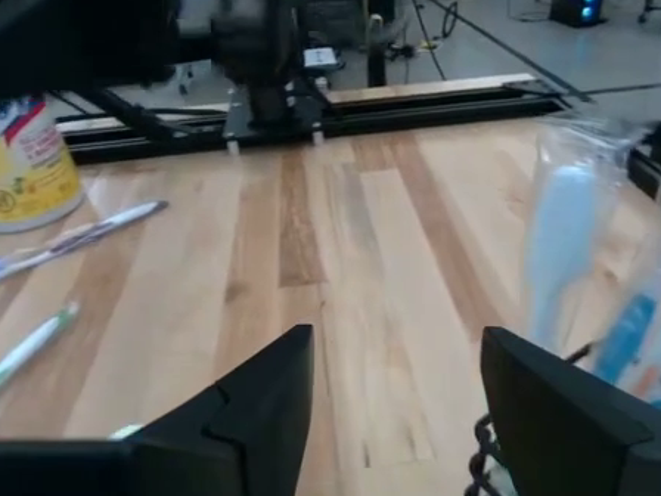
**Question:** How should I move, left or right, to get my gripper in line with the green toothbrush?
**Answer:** Left, no doubt.

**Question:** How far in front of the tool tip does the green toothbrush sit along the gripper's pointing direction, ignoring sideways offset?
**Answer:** Around 8.1 inches to go.

